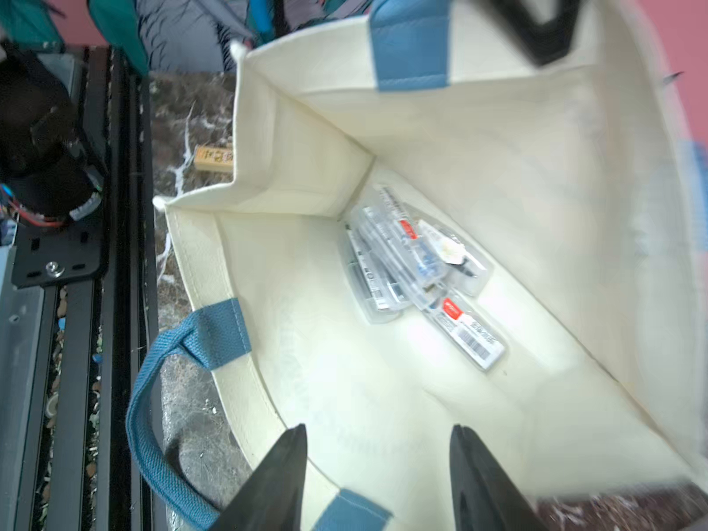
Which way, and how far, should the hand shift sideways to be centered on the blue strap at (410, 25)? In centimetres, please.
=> 1.4 cm to the right
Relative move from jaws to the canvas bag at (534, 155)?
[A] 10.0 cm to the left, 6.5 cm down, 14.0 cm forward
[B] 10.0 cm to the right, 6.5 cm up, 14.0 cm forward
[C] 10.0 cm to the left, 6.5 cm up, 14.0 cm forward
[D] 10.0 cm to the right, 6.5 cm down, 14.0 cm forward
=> B
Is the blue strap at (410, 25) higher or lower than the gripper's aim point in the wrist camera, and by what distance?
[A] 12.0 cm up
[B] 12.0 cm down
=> A
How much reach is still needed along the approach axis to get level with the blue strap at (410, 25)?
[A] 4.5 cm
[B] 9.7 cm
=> B
